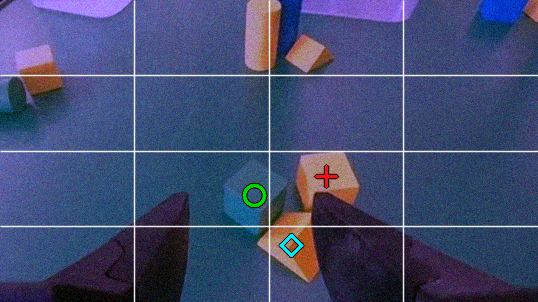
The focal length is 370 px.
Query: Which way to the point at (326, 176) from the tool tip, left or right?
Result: right
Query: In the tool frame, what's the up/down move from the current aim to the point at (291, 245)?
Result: down: 7.1cm
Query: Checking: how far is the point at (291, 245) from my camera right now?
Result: 21.4cm
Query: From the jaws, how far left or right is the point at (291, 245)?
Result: right: 3.0cm
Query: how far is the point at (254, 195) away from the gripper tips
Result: 11.5cm
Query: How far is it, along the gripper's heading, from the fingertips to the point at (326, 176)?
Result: 11.6cm
